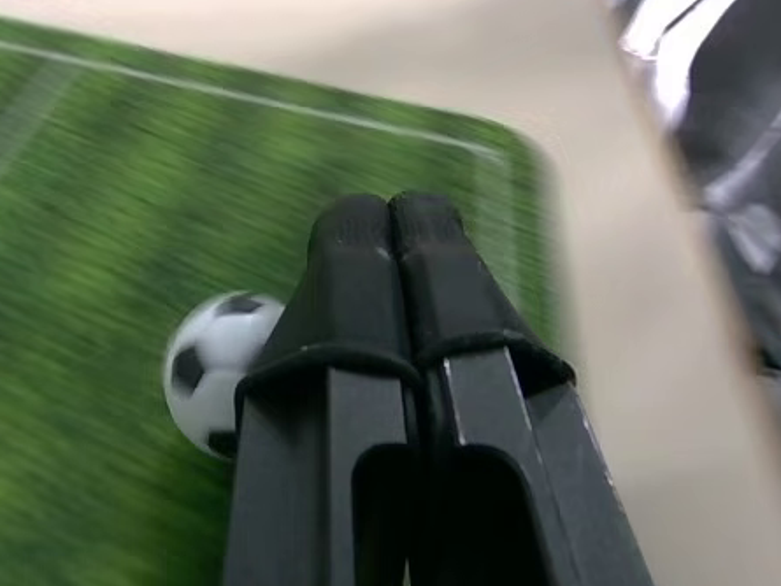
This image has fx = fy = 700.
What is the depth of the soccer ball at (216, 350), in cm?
11.1
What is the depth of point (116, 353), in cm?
11.6
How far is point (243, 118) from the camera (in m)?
0.17
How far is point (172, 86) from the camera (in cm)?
17.3
